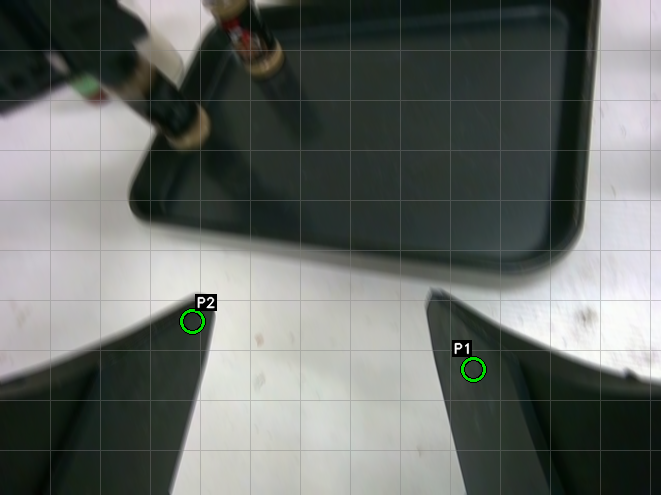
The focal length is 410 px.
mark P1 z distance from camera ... 10.1 cm
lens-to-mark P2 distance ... 12.8 cm
